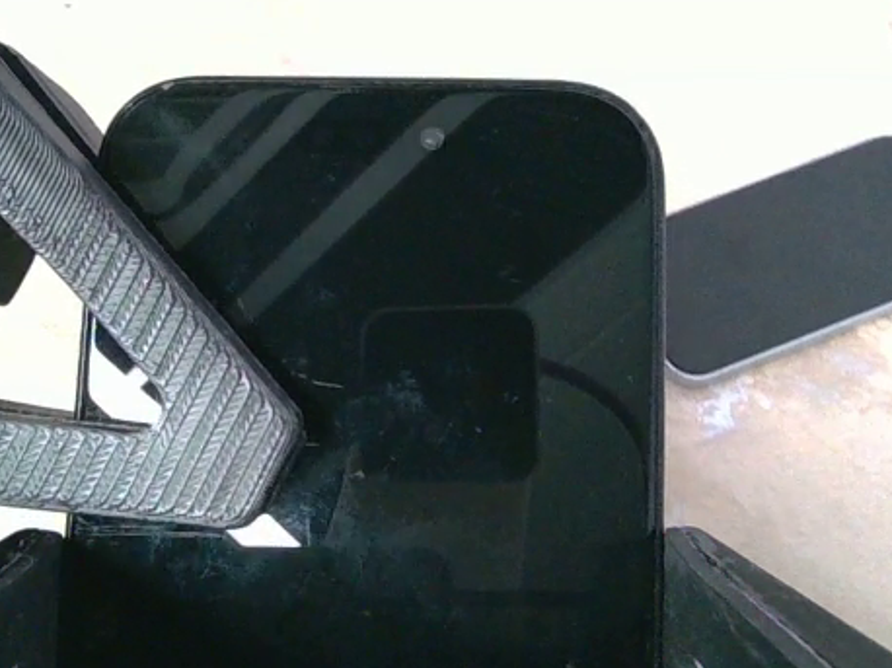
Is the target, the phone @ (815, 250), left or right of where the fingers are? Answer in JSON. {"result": "right"}
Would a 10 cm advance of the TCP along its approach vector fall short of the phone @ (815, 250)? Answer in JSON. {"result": true}
